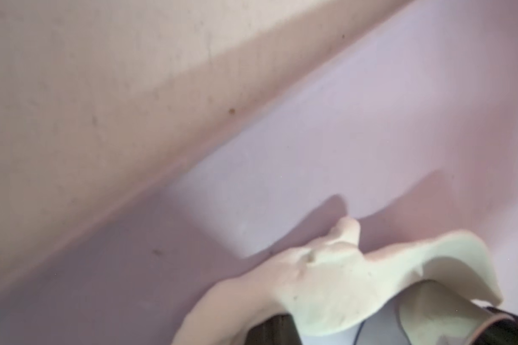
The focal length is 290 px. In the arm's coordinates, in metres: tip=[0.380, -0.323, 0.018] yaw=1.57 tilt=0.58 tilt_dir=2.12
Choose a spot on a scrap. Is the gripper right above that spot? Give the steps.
Scrap: at (324, 285)
Spot straight below the gripper: (264, 321)
Error right in the picture ≈ 0.019 m
Error up in the picture ≈ 0.010 m
Picture right, in the arm's axes = (cos(yaw), sin(yaw)) = (cos(1.57), sin(1.57)) = (0.001, 1.000)
Picture up, in the arm's axes = (-sin(yaw), cos(yaw)) = (-1.000, 0.001)
Move = error right · picture right + error up · picture up = 0.019 · (0.001, 1.000) + 0.010 · (-1.000, 0.001) = (-0.010, 0.019) m
New position = tip + move = (0.380, -0.323) + (-0.010, 0.019) = (0.370, -0.304) m
Distance to move = √((-0.010)² + 0.019²) = 0.021 m
Lined up (within 0.02 m)? 0.021 ≥ 0.02, so no
